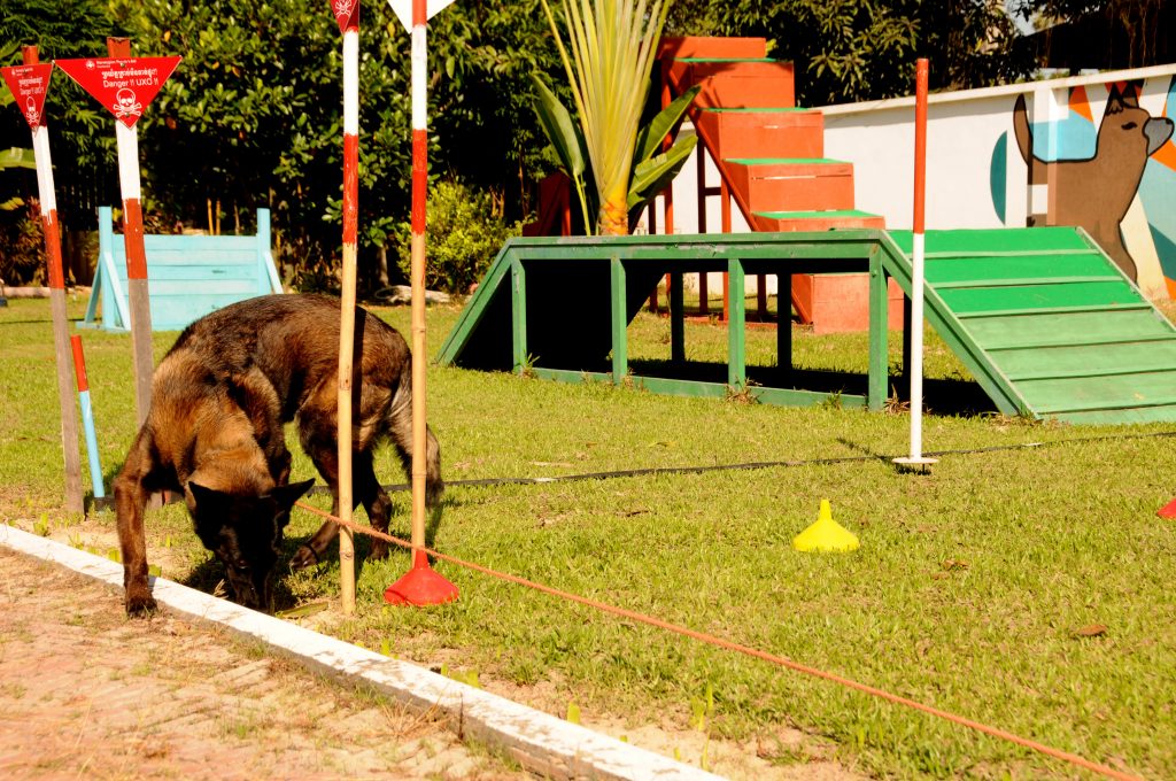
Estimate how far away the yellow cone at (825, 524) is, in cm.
556.2
